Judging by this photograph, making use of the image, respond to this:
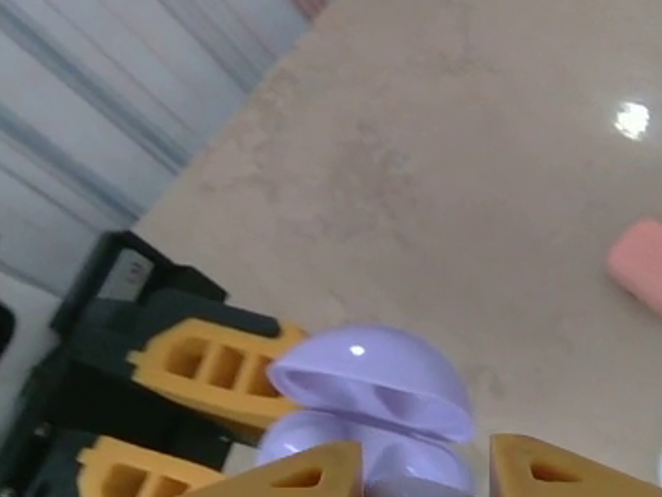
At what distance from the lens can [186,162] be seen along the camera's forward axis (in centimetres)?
80.9

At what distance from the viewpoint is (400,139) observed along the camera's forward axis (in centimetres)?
59.8

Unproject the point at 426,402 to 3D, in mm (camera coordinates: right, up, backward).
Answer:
(20, -32, -154)

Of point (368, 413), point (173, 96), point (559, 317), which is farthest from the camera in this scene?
point (173, 96)

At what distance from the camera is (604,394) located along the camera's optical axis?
0.410 metres

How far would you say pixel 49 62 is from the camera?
0.689 metres

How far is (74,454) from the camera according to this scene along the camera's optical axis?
0.638 feet

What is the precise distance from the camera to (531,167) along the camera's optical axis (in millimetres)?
514

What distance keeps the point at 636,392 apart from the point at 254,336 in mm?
287

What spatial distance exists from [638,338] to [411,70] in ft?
1.050

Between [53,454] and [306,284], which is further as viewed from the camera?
[306,284]

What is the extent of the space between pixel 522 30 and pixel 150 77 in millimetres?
371

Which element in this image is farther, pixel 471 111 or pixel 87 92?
pixel 87 92

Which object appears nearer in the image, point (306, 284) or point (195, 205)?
point (306, 284)

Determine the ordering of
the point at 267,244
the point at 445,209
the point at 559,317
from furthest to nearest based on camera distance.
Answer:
the point at 267,244 > the point at 445,209 > the point at 559,317

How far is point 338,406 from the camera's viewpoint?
0.545 ft

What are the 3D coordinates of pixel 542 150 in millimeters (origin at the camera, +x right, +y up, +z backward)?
(153, 70, -515)

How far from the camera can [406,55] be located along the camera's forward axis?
0.645m

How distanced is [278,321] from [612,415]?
27.9 centimetres

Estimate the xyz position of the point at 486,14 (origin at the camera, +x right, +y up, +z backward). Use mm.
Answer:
(134, 202, -616)

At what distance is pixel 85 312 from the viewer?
0.218 meters

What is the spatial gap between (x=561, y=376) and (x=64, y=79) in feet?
1.709

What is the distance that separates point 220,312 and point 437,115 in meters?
0.425
